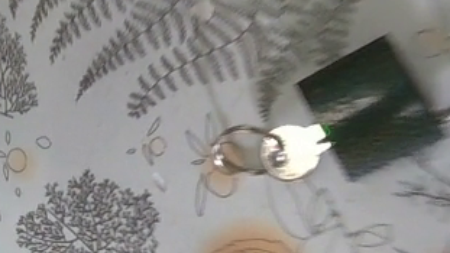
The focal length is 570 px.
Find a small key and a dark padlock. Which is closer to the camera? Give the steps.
Small key: pixel (293, 149), depth: about 17.0 cm
Dark padlock: pixel (374, 113), depth: about 14.9 cm
Comparison: 14.9 < 17.0
Closer: dark padlock
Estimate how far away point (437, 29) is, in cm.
15.6
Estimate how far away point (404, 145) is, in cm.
14.8
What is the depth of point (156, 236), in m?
0.187
